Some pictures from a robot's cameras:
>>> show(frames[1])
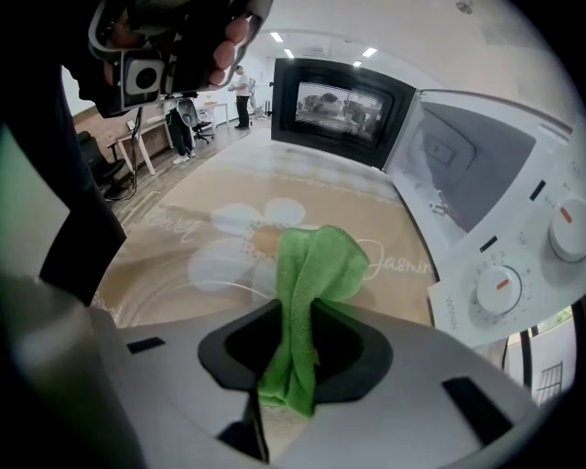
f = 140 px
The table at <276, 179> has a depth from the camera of 26 centimetres.
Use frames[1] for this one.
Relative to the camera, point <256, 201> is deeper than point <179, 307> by 11 centimetres.
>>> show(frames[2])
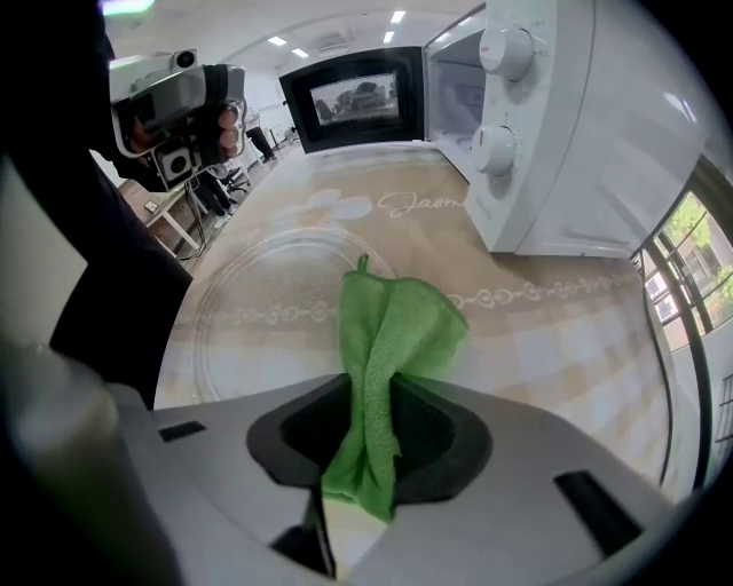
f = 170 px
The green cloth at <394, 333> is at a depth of 11 centimetres.
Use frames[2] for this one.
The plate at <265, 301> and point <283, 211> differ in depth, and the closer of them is the plate at <265, 301>.
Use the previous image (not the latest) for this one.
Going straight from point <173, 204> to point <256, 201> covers 14 centimetres.
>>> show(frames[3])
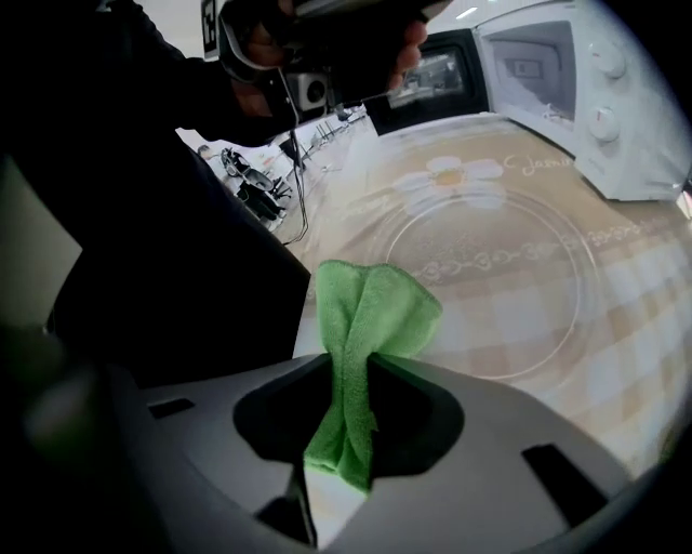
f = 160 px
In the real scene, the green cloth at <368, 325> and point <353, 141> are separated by 74 centimetres, point to point.
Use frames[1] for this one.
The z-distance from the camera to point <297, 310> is 10 centimetres.
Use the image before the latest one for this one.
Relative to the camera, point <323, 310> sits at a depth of 15 centimetres.
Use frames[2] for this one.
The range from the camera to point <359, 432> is 9 centimetres.
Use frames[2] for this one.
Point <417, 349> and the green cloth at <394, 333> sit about 2 centimetres from each other.
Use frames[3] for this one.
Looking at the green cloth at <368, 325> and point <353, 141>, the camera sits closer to the green cloth at <368, 325>.
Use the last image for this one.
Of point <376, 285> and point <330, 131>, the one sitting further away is point <330, 131>.
